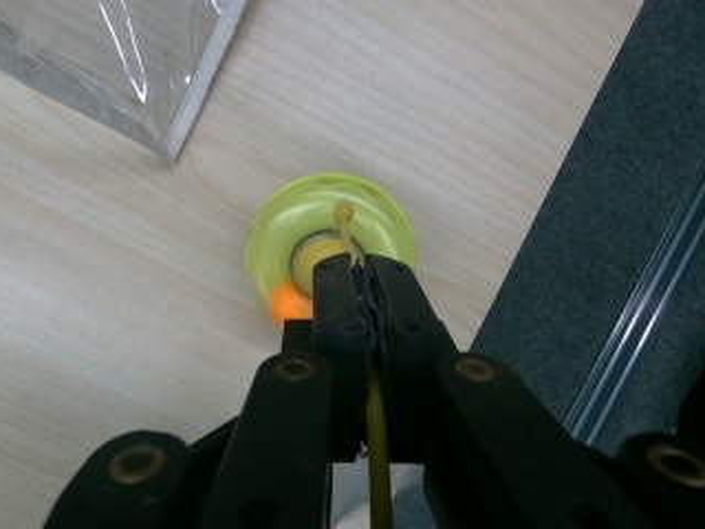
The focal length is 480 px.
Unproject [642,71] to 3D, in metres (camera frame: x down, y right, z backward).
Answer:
(-0.416, 0.622, -1.074)

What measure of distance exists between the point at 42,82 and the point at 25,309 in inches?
5.63

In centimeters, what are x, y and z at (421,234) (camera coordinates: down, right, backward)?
(-1.9, 4.3, -30.6)

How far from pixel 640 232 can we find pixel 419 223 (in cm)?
98.8

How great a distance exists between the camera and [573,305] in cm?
107.9

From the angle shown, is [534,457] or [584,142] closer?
[534,457]

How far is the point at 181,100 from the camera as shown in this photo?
27.0 cm

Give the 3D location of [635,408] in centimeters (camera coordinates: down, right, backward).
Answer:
(32.7, 63.7, -112.8)

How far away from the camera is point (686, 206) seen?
1116 mm

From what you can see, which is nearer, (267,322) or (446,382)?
(446,382)

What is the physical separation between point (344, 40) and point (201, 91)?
0.092m

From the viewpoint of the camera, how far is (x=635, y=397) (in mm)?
1125

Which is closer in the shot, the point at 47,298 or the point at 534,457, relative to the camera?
the point at 534,457

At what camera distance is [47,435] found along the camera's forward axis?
0.267m

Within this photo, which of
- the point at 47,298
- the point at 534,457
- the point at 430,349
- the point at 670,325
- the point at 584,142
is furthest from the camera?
the point at 670,325

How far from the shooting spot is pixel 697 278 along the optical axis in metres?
1.134

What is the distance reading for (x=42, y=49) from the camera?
0.257 meters

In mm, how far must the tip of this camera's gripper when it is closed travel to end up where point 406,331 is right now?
32

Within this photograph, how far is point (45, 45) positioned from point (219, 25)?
9.9 cm

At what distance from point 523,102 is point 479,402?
0.959 ft

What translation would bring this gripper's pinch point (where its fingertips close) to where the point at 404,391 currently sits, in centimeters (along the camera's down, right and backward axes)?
(1.5, 0.9, 3.0)

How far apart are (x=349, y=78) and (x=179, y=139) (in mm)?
109

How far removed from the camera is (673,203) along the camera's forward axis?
43.67 inches

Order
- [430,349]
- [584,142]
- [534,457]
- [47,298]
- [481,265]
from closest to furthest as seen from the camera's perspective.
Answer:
1. [534,457]
2. [430,349]
3. [47,298]
4. [481,265]
5. [584,142]

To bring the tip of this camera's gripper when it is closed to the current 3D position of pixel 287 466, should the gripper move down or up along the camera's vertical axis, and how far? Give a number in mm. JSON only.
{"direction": "down", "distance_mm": 17}

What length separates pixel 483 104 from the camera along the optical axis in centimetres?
31.1

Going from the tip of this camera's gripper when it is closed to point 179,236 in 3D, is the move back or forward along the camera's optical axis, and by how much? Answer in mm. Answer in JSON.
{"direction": "forward", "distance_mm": 164}
